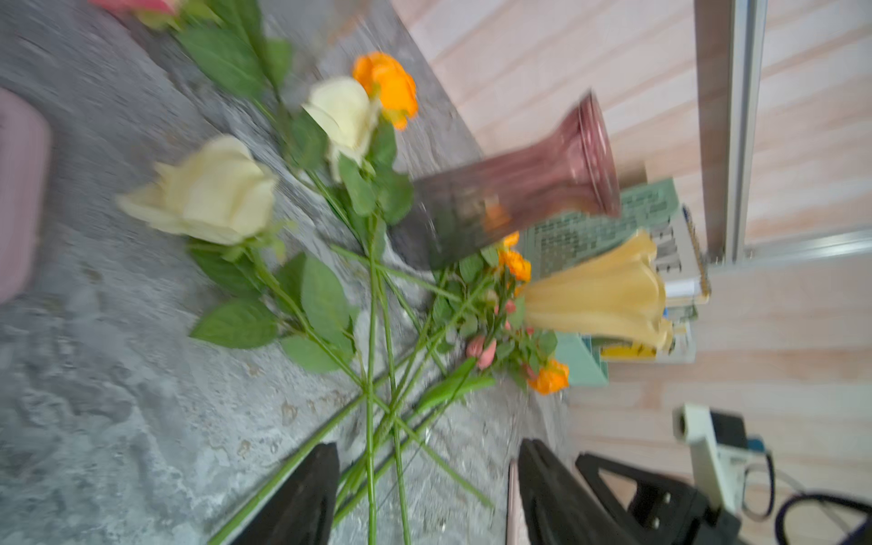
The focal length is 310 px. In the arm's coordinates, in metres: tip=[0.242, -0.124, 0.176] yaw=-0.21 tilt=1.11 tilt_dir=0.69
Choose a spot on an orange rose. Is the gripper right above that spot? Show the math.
Orange rose: at (383, 76)
Where the gripper would land: (226, 417)
Offset right in the image: about 0.071 m
Offset up in the image: about 0.293 m
Image right, in the arm's axes = (cos(yaw), sin(yaw)) = (cos(-0.21), sin(-0.21)) = (0.978, -0.208)
Image up, in the arm's axes = (-sin(yaw), cos(yaw)) = (0.208, 0.978)
Move = offset right * image right + offset up * image up = 0.071 * (0.978, -0.208) + 0.293 * (0.208, 0.978) = (0.130, 0.272) m
New position = tip + move = (0.242, -0.124) + (0.130, 0.272) = (0.372, 0.148) m
Length of the move = sqrt(0.130^2 + 0.272^2) = 0.301 m
Lined up (within 0.02 m)? 0.301 >= 0.02, so no
